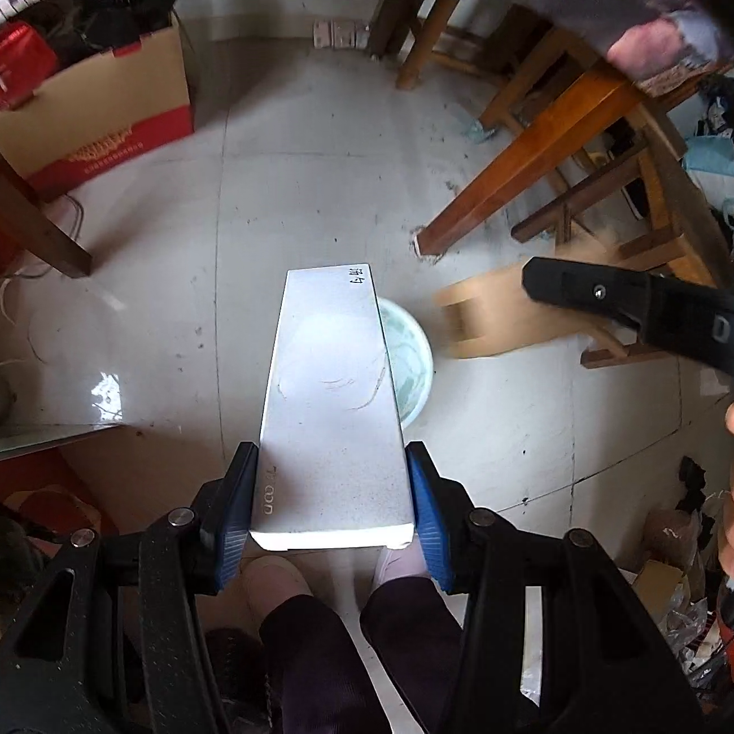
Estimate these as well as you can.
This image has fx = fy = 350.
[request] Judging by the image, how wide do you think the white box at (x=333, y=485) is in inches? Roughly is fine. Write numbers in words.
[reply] two inches
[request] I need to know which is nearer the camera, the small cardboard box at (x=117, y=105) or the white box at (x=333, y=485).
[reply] the white box
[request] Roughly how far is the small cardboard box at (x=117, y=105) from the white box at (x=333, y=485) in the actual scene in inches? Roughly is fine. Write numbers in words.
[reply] twenty-six inches
